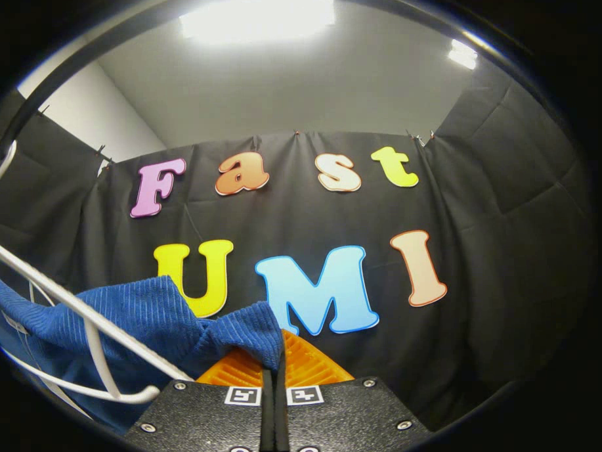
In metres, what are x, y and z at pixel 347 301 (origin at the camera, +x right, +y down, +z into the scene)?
(0.139, 0.243, 0.560)

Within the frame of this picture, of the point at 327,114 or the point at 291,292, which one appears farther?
the point at 327,114

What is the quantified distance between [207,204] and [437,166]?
1.03 m

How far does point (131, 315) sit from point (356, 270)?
1.941ft

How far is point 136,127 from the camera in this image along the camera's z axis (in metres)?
1.67

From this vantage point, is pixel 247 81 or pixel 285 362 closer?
pixel 285 362

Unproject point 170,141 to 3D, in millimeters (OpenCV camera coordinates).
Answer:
(-1658, -1291, 2171)

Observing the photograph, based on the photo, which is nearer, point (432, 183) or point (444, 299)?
point (444, 299)

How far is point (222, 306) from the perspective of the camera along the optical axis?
55.2 cm

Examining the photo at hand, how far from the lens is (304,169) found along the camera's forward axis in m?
0.82

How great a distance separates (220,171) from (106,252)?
64.3 centimetres

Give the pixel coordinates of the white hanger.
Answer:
(68,300)

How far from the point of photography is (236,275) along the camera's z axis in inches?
23.66

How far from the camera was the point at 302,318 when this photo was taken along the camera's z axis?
0.53m

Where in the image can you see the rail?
[49, 90]

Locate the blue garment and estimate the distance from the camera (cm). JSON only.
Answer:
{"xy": [140, 314], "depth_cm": 9.7}

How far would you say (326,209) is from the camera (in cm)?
72.3

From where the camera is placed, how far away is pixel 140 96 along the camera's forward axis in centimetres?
134.3

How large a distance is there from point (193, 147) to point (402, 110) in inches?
89.71

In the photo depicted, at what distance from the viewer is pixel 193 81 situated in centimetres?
142.5
